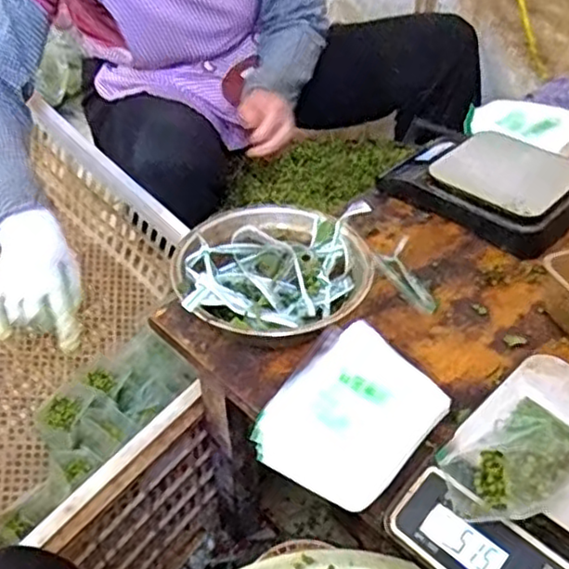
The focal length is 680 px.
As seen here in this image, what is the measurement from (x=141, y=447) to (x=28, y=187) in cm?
30.6

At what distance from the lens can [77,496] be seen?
0.67m

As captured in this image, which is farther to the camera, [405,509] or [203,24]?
[203,24]

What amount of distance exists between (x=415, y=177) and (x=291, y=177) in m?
0.27

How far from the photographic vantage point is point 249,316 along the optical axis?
0.61 m

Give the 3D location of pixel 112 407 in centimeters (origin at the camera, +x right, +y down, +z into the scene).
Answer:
(-19.9, 14.3, 78.6)

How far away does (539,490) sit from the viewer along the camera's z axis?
0.44 metres

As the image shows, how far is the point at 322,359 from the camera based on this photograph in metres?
0.62

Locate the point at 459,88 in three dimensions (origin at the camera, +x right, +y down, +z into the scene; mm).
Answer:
(291, -326, 1150)

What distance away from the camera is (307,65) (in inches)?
40.57

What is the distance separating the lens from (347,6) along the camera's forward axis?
1350 millimetres

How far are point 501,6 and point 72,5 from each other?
685mm

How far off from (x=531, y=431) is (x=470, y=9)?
89.4 centimetres

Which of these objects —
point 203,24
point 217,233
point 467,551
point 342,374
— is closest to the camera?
point 467,551

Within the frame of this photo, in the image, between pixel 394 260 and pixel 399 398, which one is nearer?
pixel 399 398

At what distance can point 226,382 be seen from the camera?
627 millimetres

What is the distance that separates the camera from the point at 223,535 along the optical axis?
0.93m

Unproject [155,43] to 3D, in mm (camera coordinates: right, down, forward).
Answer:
(-184, -344, 996)

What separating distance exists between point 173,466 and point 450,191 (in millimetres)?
462

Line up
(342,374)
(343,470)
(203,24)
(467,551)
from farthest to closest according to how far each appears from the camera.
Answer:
(203,24)
(342,374)
(343,470)
(467,551)

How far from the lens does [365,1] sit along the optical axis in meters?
1.32

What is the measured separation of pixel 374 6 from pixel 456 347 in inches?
34.53

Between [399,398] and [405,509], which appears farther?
[399,398]
